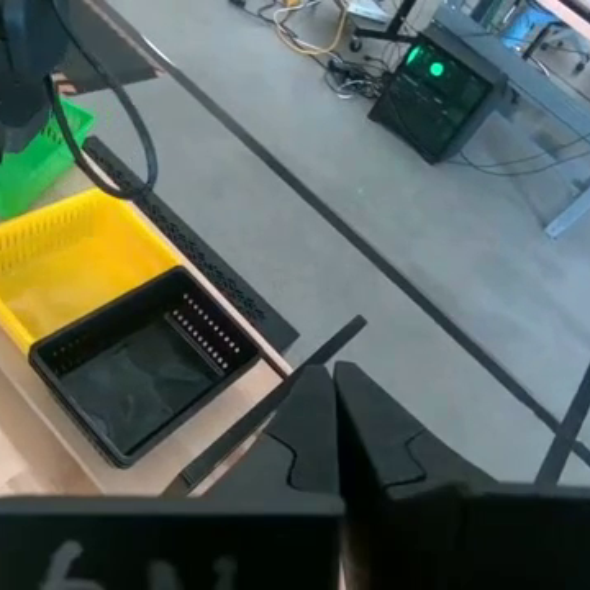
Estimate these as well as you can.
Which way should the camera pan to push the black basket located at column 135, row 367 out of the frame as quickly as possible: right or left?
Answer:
Right
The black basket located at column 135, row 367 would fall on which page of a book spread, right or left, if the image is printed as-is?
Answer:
Left
